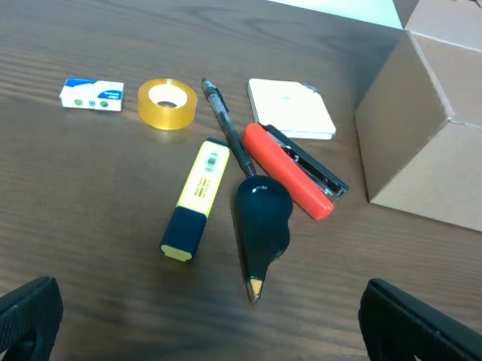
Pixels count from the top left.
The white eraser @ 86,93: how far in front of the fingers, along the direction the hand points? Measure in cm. 22.7 cm.
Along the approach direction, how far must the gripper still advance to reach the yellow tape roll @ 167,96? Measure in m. 0.244 m.
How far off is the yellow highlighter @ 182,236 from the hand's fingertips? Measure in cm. 12.5 cm.
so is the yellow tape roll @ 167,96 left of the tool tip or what Yes.
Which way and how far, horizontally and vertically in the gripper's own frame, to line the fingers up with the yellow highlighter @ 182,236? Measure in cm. 1.7 cm left, 5.8 cm down.
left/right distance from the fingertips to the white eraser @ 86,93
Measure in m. 0.109 m left.
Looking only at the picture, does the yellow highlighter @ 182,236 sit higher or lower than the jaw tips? Higher.
